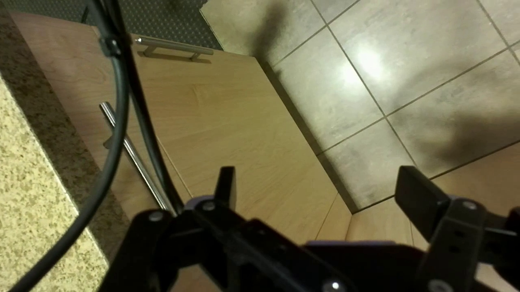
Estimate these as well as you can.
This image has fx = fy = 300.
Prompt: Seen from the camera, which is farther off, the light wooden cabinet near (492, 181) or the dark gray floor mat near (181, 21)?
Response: The dark gray floor mat

